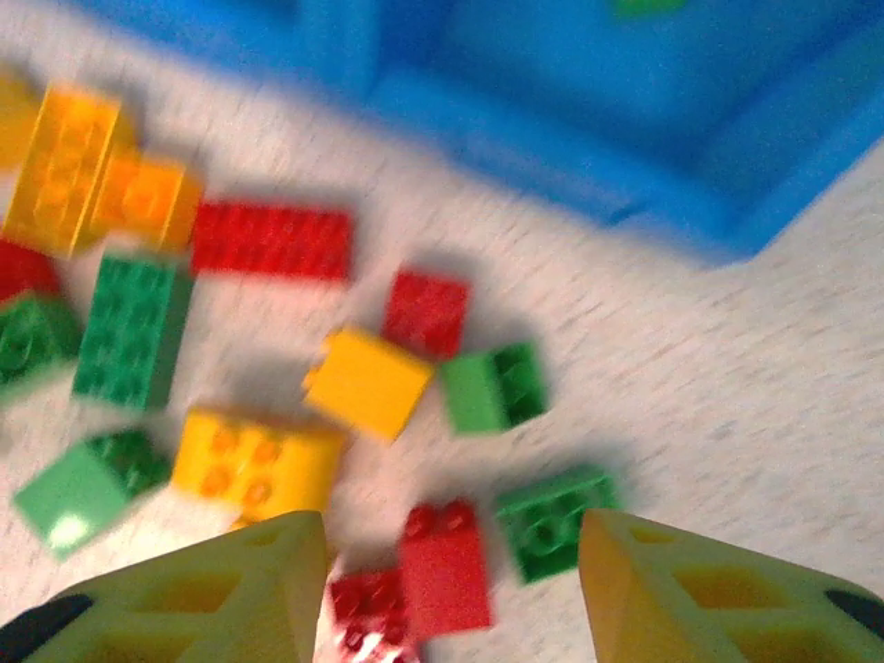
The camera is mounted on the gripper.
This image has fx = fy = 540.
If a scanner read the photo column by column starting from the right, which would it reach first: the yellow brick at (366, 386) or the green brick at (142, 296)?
the yellow brick

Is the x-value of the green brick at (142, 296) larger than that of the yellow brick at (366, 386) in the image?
no

